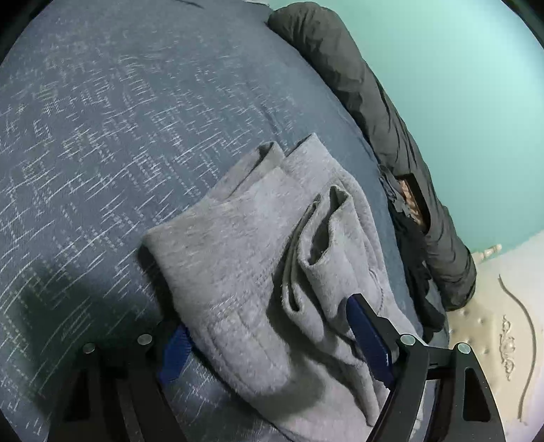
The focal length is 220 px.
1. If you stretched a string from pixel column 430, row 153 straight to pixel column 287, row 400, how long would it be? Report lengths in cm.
Approximately 122.7 centimetres.
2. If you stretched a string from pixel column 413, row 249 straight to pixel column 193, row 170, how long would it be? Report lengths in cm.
Approximately 64.7 centimetres.
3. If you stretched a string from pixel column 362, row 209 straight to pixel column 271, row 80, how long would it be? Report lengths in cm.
Approximately 26.4 centimetres.
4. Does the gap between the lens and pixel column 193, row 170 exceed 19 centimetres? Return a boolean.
False
